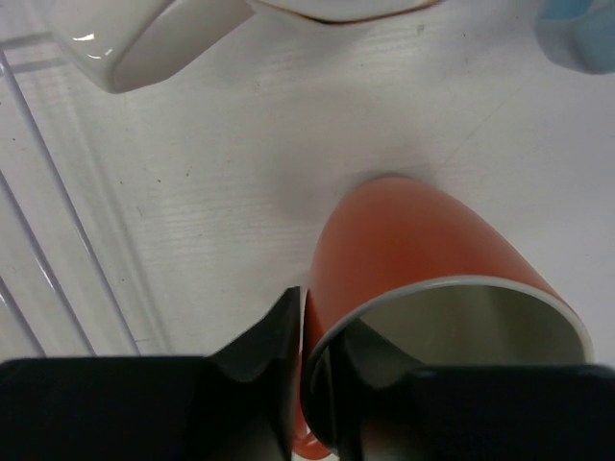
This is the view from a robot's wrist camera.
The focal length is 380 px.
(1) Which one is farther, camera-wise: pixel [199, 137] or pixel [529, 315]?
Solution: pixel [199, 137]
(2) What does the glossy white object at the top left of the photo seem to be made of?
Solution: It seems to be made of glazed ceramic.
(3) Which is closest to the camera between pixel [275, 100] and pixel [196, 264]?
Solution: pixel [275, 100]
(4) Depth estimate for the cream-white cup located at [144, 38], please. Give it in inches. Number only.
Solution: 3.2
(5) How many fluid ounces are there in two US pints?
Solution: There are 32 US fluid ounces in two US pints.
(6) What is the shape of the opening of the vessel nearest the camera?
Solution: The opening is round, appearing as an oval from this angle.
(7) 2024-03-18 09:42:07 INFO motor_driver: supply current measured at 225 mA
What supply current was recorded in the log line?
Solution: The recorded supply current was 225 mA.
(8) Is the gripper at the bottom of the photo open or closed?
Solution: The gripper appears to be closed on the rim of a mug.
(9) How far away from the viewer does the orange cup located at [413, 250] sit, in inches? Number only.
Solution: 3.9
